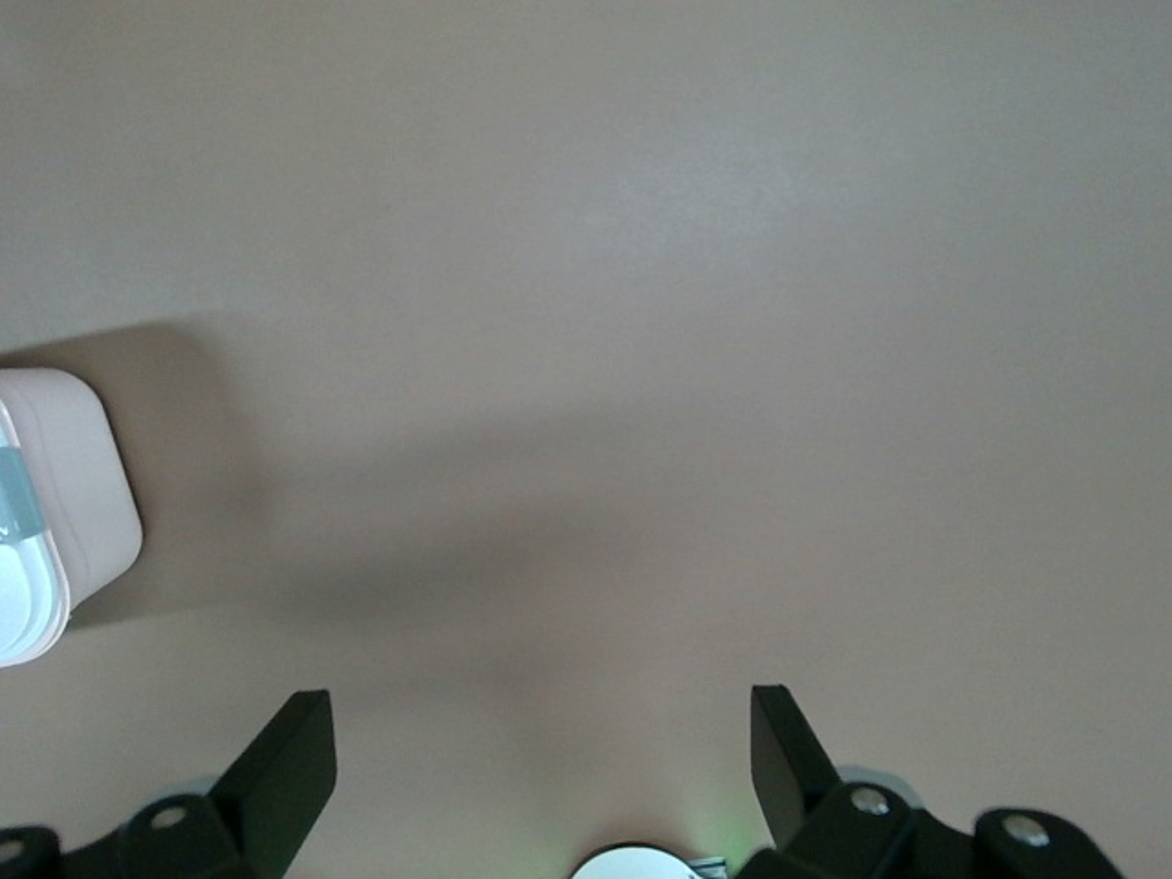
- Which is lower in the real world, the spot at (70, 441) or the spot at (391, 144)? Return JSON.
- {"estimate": "spot at (391, 144)"}
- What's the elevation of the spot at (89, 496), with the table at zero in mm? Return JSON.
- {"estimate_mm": 81}
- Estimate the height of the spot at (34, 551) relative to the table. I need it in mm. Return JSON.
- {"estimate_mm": 171}
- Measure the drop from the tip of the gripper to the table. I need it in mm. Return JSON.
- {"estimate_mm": 461}
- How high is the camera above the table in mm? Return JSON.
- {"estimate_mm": 609}
